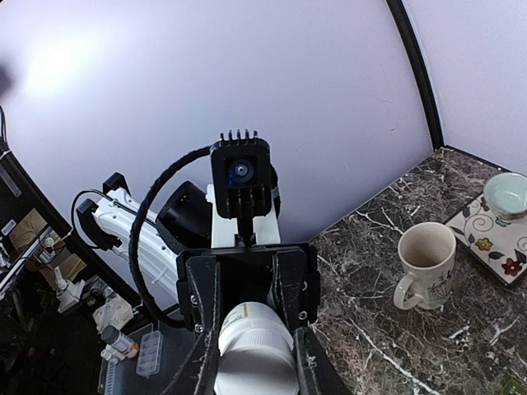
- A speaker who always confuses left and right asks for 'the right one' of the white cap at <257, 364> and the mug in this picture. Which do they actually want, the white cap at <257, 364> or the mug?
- the white cap
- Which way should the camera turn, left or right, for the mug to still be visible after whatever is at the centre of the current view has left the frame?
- right
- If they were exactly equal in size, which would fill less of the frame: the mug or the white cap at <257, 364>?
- the mug
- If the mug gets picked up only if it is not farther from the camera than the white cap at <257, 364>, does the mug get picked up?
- no
